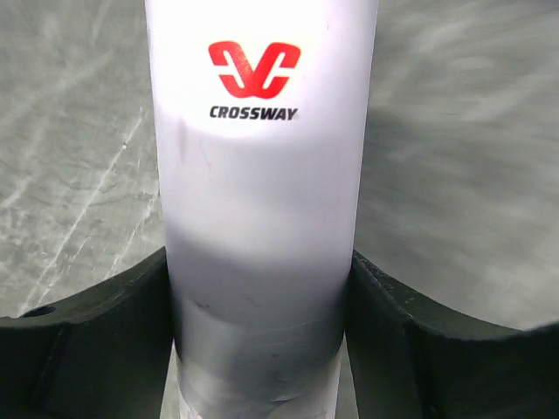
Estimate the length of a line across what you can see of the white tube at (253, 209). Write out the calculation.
Real size ≈ 5.6 cm
Edges: (163, 209), (355, 209)
Size in the image = 355 - 163 = 192 px
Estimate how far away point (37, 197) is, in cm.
23.1
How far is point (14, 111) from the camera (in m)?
0.22
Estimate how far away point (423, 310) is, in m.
0.08
